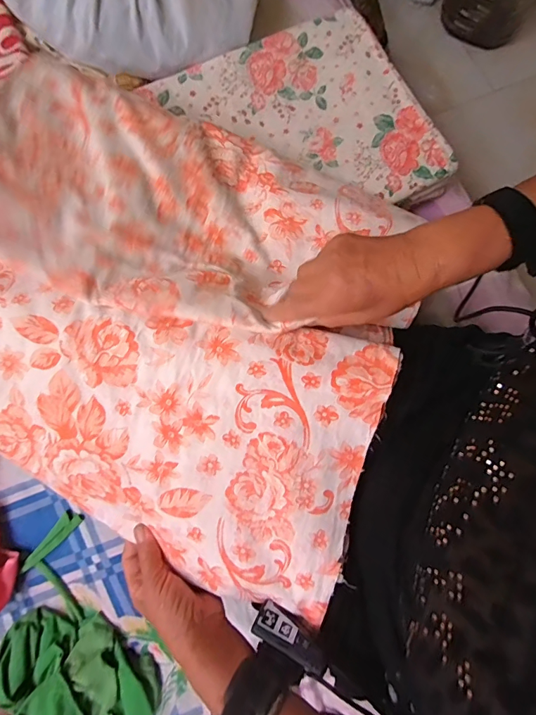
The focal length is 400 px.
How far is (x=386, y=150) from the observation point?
0.536 meters

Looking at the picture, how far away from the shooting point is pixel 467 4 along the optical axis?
1.206 m

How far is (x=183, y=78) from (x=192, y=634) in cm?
64.1

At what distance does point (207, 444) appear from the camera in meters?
0.374

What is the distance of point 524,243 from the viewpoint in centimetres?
32.6

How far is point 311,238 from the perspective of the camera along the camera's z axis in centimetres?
46.9

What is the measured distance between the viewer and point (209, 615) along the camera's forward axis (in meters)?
0.384

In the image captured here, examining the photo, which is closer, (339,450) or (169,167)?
(339,450)

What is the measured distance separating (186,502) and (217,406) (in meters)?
0.093

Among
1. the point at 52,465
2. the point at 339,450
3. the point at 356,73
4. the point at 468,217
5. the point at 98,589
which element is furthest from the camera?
the point at 356,73

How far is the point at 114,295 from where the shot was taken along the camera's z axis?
1.267 ft

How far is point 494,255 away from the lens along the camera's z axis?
1.066 ft

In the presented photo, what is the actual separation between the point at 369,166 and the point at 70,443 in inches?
19.67

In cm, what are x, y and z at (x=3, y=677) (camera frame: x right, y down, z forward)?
(-28.8, 34.4, 45.3)

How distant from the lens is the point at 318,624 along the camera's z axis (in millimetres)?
384

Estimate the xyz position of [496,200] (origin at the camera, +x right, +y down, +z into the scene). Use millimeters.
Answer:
(190, -133, 330)

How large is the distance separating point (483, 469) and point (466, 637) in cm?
8.2

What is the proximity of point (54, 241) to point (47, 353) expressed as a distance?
110mm

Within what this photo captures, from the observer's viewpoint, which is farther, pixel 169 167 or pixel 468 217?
pixel 169 167

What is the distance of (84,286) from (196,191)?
16.6cm

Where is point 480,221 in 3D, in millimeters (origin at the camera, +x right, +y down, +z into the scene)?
(173, -113, 324)

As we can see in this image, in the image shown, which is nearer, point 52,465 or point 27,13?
point 52,465

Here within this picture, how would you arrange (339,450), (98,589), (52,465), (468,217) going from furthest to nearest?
(98,589) → (52,465) → (339,450) → (468,217)
